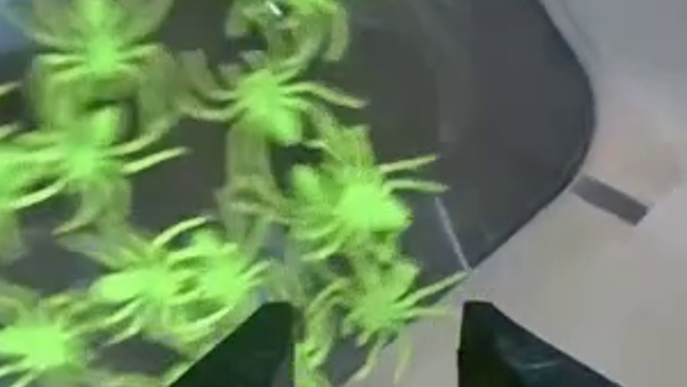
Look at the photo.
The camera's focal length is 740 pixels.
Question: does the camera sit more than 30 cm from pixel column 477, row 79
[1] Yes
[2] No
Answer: 2

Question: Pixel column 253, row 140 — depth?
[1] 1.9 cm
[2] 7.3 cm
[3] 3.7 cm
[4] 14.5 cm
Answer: 4

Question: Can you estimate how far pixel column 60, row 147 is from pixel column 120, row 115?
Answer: 1.2 cm.

